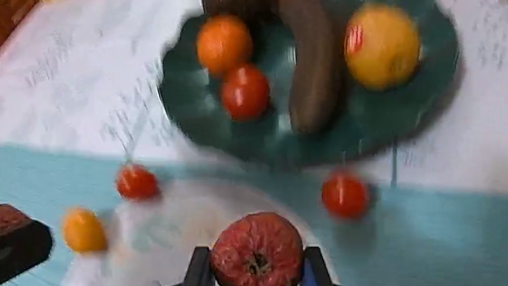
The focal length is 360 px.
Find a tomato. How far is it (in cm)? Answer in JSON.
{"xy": [246, 93], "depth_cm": 24.7}
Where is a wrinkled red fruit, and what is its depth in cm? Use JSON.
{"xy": [256, 259], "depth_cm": 11.4}
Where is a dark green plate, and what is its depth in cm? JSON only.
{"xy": [367, 122], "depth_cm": 22.7}
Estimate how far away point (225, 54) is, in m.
0.272
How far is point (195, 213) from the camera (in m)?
0.242
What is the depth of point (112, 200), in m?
0.268
